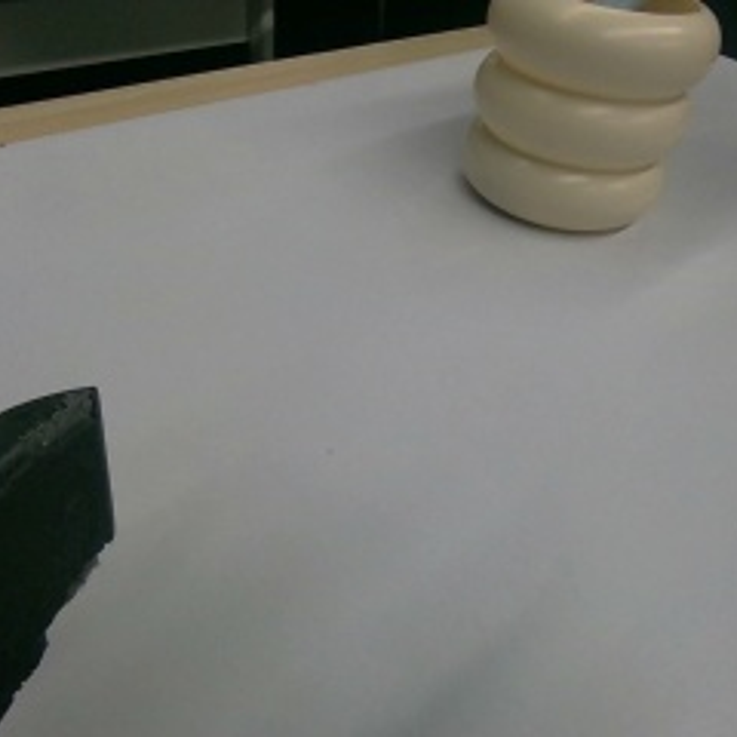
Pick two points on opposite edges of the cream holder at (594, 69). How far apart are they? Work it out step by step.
Actual size ≈ 9.4 cm
Edges: (477, 91), (684, 124)
Size in the image = sqrt((684 - 477)^2 + (124 - 91)^2) = 210 px
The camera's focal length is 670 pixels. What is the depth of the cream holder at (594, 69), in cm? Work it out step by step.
Depth = focal length * actual size / size in the image = 670 * 9.4 / 210 = 30.0 cm
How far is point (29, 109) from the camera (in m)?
0.42
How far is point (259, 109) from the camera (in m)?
0.40
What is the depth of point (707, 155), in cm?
42.9
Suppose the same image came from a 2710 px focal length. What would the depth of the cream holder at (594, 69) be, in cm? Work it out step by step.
Depth = focal length * actual size / size in the image = 2710 * 9.4 / 210 = 121.3 cm
